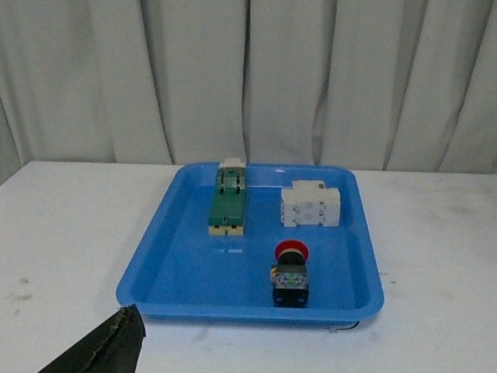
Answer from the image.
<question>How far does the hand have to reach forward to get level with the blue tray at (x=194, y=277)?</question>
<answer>It's 33.3 centimetres.</answer>
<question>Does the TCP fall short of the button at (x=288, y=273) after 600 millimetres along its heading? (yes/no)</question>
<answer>no</answer>
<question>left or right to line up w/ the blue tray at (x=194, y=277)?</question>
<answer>My answer: left.</answer>
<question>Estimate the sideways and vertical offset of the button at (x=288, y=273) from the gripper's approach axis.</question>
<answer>The sideways and vertical offset from the gripper's axis to the button at (x=288, y=273) is 0.1 centimetres to the right and 21.8 centimetres down.</answer>
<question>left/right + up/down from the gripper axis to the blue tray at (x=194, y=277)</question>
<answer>The gripper should go 10.4 centimetres to the left and 24.9 centimetres down.</answer>
